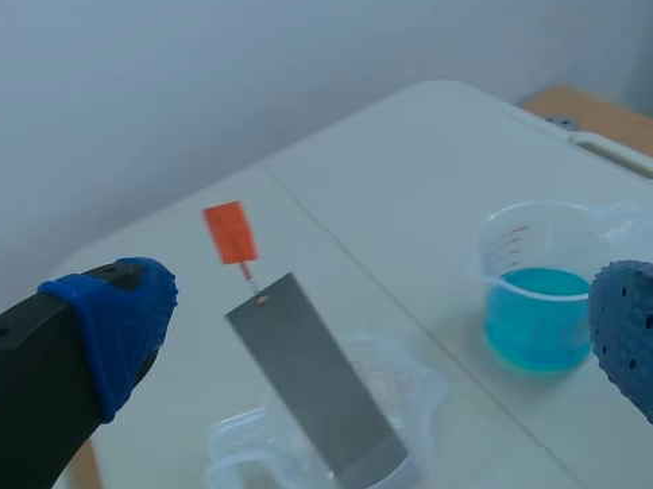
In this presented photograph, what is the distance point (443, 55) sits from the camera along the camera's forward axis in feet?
2.864

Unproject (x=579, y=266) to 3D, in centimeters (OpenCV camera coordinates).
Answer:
(17.9, 1.5, 37.0)

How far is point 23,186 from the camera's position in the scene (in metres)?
0.651

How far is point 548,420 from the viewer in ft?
1.094

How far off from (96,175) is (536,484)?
61.4 cm

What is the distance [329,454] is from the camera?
0.304 m

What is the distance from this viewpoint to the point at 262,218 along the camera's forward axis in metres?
0.556

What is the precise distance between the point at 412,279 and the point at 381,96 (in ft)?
1.582

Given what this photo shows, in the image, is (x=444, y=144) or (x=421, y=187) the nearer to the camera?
(x=421, y=187)

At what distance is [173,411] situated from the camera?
40.2 cm

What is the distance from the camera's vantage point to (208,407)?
15.66 inches

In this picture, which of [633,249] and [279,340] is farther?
[633,249]

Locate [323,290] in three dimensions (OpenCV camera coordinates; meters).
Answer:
(-0.003, 0.040, 0.463)

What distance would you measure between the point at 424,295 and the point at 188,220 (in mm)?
283

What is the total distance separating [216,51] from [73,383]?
2.195 ft

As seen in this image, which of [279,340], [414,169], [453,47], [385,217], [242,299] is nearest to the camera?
[279,340]

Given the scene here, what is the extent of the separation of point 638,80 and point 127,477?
129.7 cm

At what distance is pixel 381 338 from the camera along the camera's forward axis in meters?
0.410

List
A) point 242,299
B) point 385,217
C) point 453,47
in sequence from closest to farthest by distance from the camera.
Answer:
point 242,299
point 385,217
point 453,47

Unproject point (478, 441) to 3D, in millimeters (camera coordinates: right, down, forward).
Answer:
(97, 127, 334)

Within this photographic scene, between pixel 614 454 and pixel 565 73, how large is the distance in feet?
3.024

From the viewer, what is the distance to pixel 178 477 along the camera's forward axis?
1.181 feet

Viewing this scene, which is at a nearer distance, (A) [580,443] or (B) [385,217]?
(A) [580,443]
